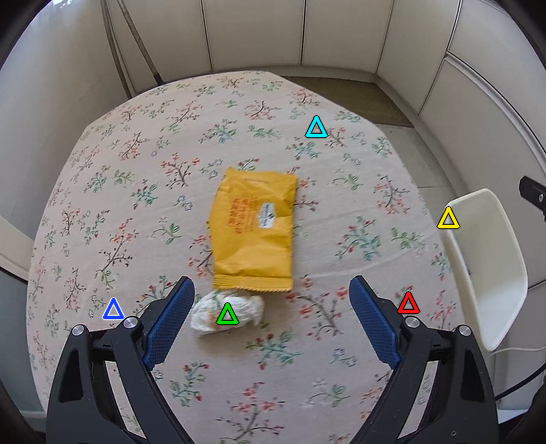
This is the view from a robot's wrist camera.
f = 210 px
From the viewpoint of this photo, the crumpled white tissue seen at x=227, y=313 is 13.8cm away.
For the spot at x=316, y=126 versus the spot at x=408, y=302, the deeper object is the spot at x=316, y=126.
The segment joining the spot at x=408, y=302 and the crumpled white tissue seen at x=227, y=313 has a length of 16.5cm.
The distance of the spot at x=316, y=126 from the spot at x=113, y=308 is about 33.3cm.
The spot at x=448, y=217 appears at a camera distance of 20.0cm.
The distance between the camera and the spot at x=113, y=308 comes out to 15.7cm.
